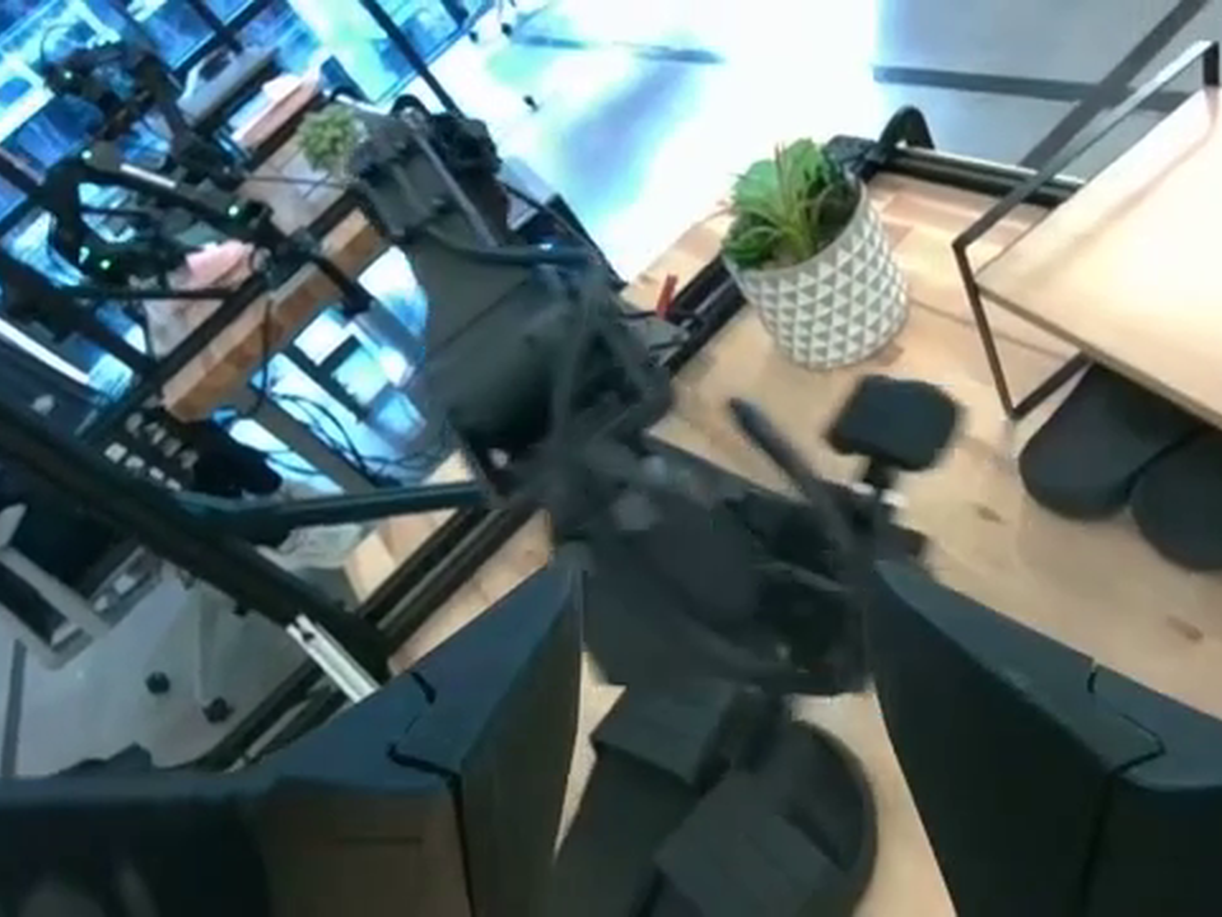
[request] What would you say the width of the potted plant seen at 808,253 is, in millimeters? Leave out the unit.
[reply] 124
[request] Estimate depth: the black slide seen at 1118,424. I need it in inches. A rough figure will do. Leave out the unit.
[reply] 22
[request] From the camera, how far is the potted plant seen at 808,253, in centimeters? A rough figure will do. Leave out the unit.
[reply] 67
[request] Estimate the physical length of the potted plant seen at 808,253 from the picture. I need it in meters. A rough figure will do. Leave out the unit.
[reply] 0.20
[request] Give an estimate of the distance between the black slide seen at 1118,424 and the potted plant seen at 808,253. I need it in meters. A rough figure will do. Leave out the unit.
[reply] 0.27
